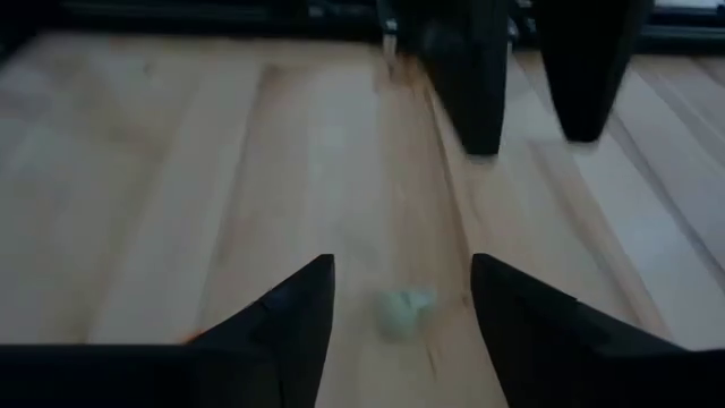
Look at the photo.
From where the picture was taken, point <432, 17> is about 10.7 cm away.
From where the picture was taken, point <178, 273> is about 18.7 cm away.
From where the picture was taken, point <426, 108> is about 28.9 cm away.
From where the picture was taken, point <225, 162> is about 23.8 cm away.
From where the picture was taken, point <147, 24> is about 32.7 cm away.
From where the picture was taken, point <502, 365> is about 8.6 cm away.
